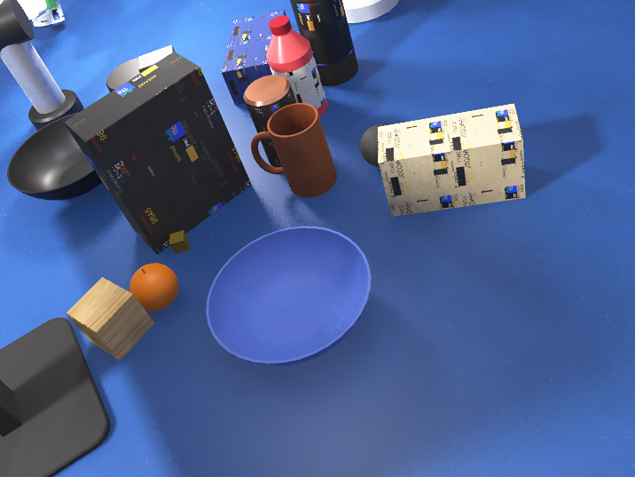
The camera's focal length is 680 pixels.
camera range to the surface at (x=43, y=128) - 44.3 inches
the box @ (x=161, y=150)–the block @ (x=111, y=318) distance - 8.7 inches
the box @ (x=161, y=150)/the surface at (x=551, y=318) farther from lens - The box @ (x=161, y=150)
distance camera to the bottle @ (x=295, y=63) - 38.6 inches
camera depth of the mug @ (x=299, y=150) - 34.5 inches
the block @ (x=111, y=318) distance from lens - 31.3 inches
